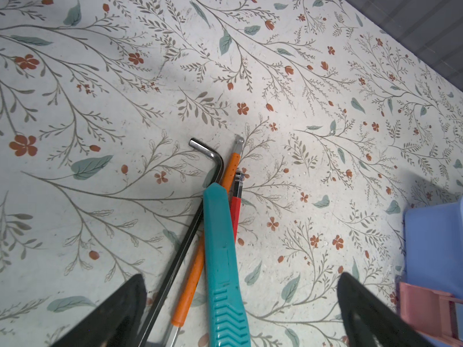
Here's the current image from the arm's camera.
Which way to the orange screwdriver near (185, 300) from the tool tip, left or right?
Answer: left
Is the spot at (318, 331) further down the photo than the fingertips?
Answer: yes
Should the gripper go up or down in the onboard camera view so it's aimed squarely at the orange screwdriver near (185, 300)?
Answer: down
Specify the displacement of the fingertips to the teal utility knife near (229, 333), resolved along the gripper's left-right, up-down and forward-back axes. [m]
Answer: left by 0.01 / down by 0.10 / forward by 0.03
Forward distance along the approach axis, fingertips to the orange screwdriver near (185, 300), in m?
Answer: 0.04
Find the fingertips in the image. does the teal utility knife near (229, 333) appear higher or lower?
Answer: lower
